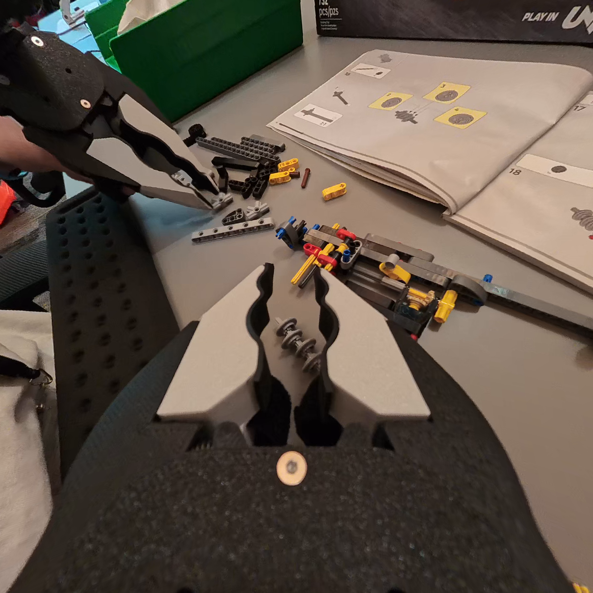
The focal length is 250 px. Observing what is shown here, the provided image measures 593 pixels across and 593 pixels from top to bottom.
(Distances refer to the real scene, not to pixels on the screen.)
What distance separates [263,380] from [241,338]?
0.017m

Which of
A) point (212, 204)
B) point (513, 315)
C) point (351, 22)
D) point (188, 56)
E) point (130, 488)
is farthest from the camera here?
point (351, 22)

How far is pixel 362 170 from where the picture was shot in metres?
0.251

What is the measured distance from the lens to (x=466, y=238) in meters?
0.195

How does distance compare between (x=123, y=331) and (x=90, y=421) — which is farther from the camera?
(x=123, y=331)

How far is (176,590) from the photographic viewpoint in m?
0.036

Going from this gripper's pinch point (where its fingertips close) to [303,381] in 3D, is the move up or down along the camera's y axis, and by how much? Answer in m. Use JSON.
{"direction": "down", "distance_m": 0.075}

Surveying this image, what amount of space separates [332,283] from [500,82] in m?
0.311

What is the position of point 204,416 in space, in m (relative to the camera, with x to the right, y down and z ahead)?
(-0.023, 0.030, 0.063)

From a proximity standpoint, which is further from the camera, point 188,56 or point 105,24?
point 105,24

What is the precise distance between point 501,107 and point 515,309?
207mm

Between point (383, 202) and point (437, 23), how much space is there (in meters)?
0.288

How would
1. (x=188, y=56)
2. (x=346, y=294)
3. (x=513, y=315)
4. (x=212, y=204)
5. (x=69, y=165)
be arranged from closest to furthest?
(x=346, y=294) → (x=513, y=315) → (x=69, y=165) → (x=212, y=204) → (x=188, y=56)

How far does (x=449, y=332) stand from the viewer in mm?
168

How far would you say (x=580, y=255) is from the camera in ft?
0.542

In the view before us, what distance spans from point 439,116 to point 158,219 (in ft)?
1.046

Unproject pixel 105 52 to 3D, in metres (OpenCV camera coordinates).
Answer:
(-0.326, -0.416, 0.424)

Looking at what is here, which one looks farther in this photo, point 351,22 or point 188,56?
point 351,22

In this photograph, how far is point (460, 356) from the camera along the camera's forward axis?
0.160m

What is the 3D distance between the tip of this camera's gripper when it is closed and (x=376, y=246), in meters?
0.088

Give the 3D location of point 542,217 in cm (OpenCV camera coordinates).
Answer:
(18.1, -5.8, 18.3)

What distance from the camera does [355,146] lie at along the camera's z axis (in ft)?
0.828

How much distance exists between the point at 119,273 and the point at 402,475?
0.269 m

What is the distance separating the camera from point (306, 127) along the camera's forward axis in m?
0.300

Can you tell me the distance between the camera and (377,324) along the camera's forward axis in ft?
0.303

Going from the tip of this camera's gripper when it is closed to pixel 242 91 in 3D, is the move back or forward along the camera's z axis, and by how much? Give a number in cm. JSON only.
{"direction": "forward", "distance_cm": 23.2}

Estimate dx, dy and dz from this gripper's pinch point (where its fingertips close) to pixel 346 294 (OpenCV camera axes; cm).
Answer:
(2.3, 1.4, -4.3)
